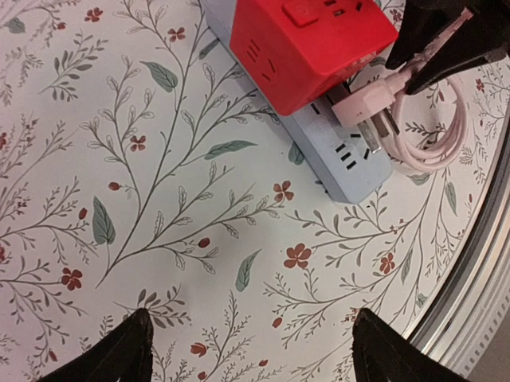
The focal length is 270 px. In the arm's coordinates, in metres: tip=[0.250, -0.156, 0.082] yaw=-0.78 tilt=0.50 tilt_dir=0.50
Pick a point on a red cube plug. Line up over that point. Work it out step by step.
Red cube plug: at (298, 47)
Going straight down, the gripper lands at: (234, 271)
Offset right in the picture: about 0.018 m
Offset up in the picture: about 0.107 m
Picture right, in the arm's axes = (cos(yaw), sin(yaw)) = (cos(-0.78), sin(-0.78)) = (0.711, -0.703)
Picture up, in the arm's axes = (-sin(yaw), cos(yaw)) = (0.703, 0.711)
Move = offset right * picture right + offset up * picture up = 0.018 * (0.711, -0.703) + 0.107 * (0.703, 0.711) = (0.088, 0.063) m
New position = tip + move = (0.250, -0.156) + (0.088, 0.063) = (0.338, -0.093) m
Distance to move = sqrt(0.088^2 + 0.063^2) = 0.108 m
Lined up before moving (within 0.02 m)? 0.108 >= 0.02, so no
